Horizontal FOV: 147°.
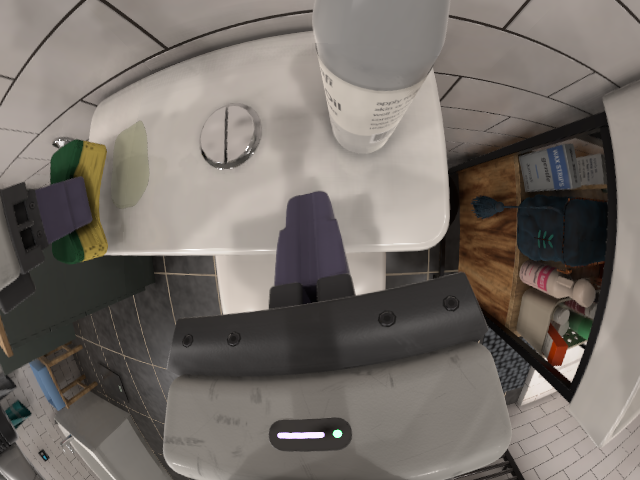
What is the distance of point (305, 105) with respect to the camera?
6.38 inches

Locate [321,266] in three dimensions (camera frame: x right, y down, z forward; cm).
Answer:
(0.1, 0.9, 8.5)

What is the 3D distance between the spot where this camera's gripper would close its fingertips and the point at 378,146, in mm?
65

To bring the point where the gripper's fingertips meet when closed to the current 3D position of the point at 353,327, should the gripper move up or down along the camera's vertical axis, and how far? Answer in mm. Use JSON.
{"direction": "down", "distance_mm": 32}

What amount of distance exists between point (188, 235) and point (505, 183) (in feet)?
1.96

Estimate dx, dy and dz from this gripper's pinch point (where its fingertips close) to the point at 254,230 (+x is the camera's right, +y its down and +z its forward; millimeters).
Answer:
(-45, 3, 46)

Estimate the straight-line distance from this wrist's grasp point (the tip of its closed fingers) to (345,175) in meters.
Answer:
0.05

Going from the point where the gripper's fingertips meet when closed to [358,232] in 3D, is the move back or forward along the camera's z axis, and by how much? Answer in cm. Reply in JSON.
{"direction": "forward", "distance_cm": 3.8}

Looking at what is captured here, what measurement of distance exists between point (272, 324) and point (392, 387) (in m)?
0.04

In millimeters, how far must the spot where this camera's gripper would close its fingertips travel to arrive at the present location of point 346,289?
62

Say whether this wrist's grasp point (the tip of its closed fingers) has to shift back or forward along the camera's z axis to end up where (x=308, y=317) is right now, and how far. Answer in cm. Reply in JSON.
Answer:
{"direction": "back", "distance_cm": 6.5}

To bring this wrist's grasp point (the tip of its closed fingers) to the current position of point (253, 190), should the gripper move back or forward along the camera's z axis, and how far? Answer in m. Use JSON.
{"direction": "forward", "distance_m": 0.042}

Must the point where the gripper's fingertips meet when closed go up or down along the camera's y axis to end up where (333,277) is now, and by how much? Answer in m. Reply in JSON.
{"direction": "down", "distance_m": 0.022}

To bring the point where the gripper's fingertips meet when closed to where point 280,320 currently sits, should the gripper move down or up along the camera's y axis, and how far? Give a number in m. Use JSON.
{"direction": "down", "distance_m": 0.032}

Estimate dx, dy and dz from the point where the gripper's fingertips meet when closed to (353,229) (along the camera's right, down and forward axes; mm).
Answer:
(25, 3, 39)

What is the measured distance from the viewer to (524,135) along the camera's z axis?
1.217 feet

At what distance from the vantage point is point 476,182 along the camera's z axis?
1.916 ft

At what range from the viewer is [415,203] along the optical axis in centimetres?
16.3

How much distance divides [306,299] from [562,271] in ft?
1.54

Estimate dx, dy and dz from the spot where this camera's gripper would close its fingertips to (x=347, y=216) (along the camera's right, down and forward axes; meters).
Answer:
(0.021, -0.006, 0.038)
